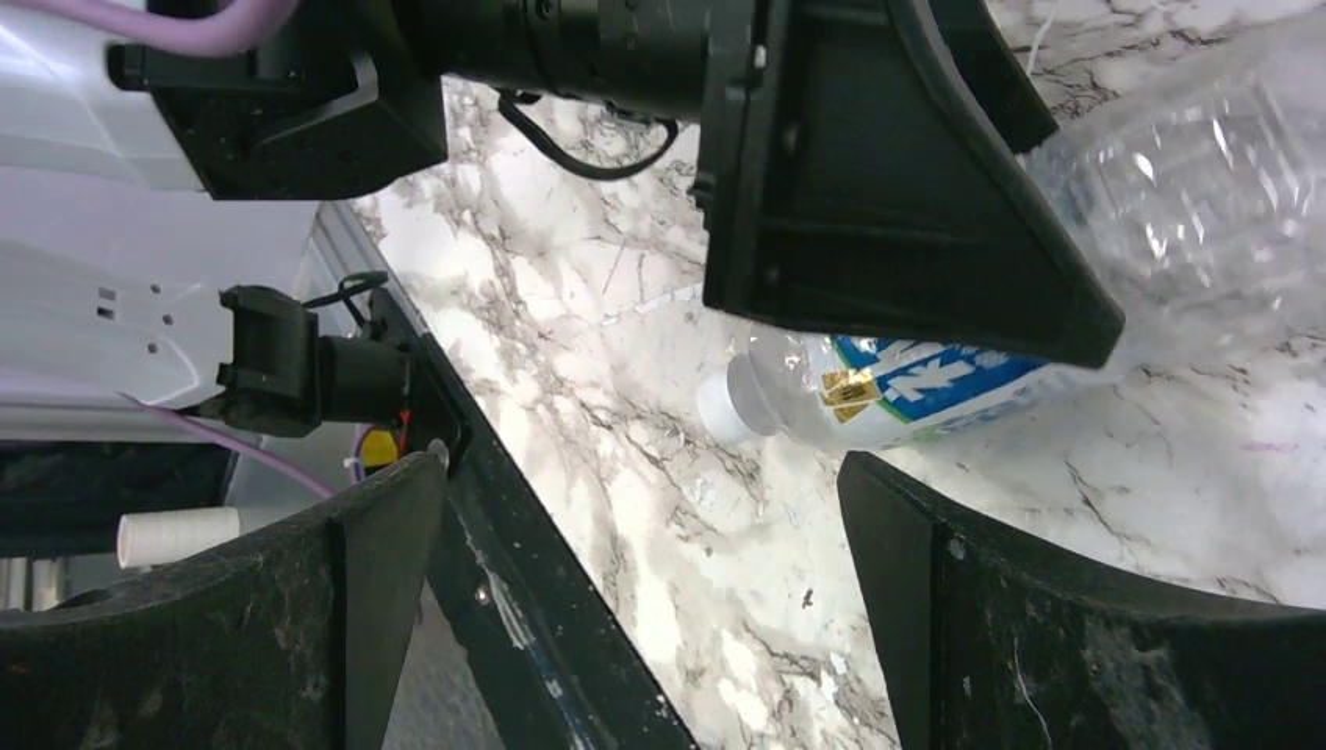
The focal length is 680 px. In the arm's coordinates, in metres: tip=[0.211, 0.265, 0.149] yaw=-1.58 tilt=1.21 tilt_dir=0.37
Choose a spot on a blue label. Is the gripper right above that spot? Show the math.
Blue label: pixel (932, 375)
Going straight down, the gripper lands at: (909, 474)
Gap right in the picture ~ 0.035 m
Gap up in the picture ~ 0.024 m
Picture right, in the arm's axes = (cos(yaw), sin(yaw)) = (cos(-1.58), sin(-1.58)) = (-0.009, -1.000)
Picture up, in the arm's axes = (-sin(yaw), cos(yaw)) = (1.000, -0.009)
Move = gap right * picture right + gap up * picture up = 0.035 * (-0.009, -1.000) + 0.024 * (1.000, -0.009) = (0.024, -0.035) m
New position = tip + move = (0.211, 0.265) + (0.024, -0.035) = (0.235, 0.230) m
Length of the move = sqrt(0.024**2 + (-0.035)**2) = 0.042 m
Lined up (within 0.02 m)? 0.042 >= 0.02, so no
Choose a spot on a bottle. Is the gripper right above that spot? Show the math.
Bottle: pixel (1181, 183)
Going straight down, the gripper lands at: (909, 474)
Gap right in the picture ~ 0.090 m
Gap up in the picture ~ 0.082 m
Picture right, in the arm's axes = (cos(yaw), sin(yaw)) = (cos(-1.58), sin(-1.58)) = (-0.009, -1.000)
Picture up, in the arm's axes = (-sin(yaw), cos(yaw)) = (1.000, -0.009)
Move = gap right * picture right + gap up * picture up = 0.090 * (-0.009, -1.000) + 0.082 * (1.000, -0.009) = (0.081, -0.091) m
New position = tip + move = (0.211, 0.265) + (0.081, -0.091) = (0.292, 0.174) m
Length of the move = sqrt(0.081**2 + (-0.091)**2) = 0.122 m
Lined up (within 0.02 m)? 0.122 >= 0.02, so no
